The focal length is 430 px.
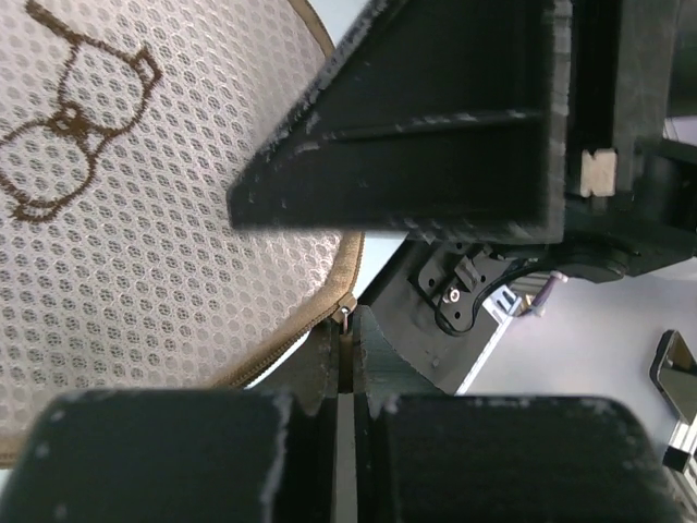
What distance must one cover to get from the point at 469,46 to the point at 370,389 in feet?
0.238

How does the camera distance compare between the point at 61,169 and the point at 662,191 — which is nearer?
the point at 61,169

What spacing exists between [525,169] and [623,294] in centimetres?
49.0

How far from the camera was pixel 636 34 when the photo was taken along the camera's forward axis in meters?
0.093

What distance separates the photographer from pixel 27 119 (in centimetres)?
11.9

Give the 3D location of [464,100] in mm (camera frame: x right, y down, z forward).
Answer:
(24, -34, 90)

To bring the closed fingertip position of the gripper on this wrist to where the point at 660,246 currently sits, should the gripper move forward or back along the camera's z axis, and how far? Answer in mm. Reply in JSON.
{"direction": "forward", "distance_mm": 79}

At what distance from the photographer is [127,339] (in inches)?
4.59

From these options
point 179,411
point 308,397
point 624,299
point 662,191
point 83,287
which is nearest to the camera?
point 179,411

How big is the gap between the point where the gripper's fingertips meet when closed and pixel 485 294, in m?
0.236

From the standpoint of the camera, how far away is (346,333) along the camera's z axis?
11.3 cm

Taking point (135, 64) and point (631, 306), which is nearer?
point (135, 64)

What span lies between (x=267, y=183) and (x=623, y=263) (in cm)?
23.0

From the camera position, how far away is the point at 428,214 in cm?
9.5

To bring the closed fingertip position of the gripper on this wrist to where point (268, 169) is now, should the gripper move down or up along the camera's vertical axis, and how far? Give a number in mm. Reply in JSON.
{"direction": "up", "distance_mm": 40}

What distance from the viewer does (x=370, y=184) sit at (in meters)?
0.100

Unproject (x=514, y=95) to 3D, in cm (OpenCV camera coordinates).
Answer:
(3.4, -3.4, 8.7)

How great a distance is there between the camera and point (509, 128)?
0.089m

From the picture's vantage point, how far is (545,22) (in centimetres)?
8.4

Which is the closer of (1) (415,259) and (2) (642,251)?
(2) (642,251)

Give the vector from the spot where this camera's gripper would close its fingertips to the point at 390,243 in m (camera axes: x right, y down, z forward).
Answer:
(0.032, -0.029, 0.171)

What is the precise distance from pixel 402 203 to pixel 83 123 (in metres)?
0.097

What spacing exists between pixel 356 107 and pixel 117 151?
75 mm

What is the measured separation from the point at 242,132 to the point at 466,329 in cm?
26.9

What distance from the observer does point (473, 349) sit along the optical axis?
362 mm

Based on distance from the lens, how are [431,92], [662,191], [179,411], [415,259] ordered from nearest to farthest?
[179,411] < [431,92] < [662,191] < [415,259]

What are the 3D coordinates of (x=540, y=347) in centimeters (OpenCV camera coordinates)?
(18.7, 8.7, 41.1)
